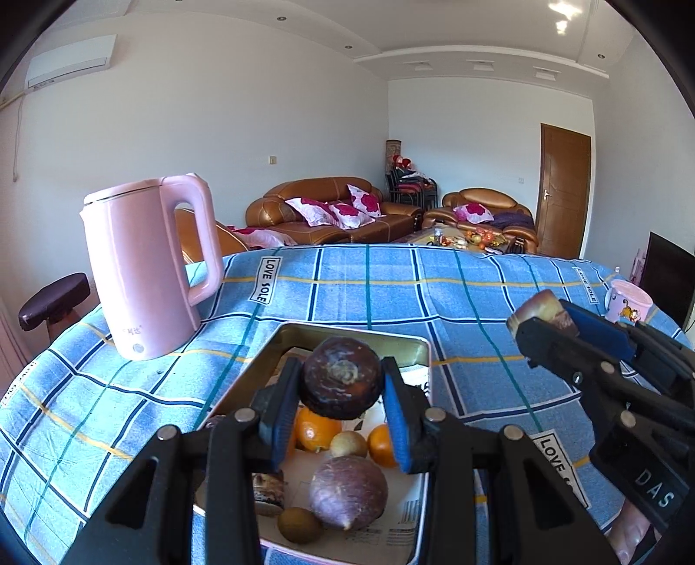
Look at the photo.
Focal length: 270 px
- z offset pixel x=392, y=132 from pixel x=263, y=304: 3.53m
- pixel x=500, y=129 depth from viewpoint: 2.89m
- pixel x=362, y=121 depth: 3.33m
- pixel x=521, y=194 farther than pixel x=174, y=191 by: 2.85m
